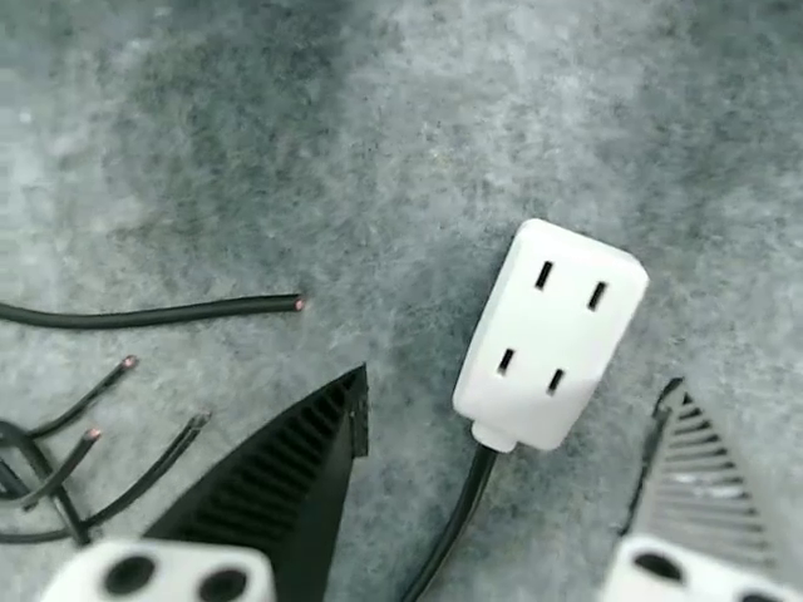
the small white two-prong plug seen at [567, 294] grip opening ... 2.9 cm
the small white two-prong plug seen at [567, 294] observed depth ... 12.1 cm
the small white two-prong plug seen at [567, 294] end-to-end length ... 5.4 cm
